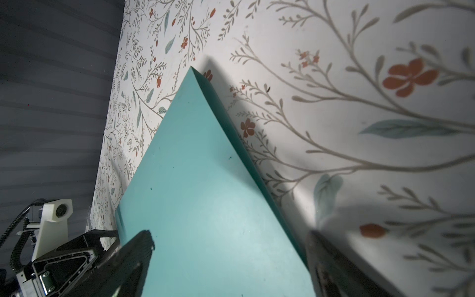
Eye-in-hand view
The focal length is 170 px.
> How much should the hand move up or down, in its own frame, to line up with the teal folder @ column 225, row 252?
Down by 0.039 m.
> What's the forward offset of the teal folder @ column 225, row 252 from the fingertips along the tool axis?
0.018 m.
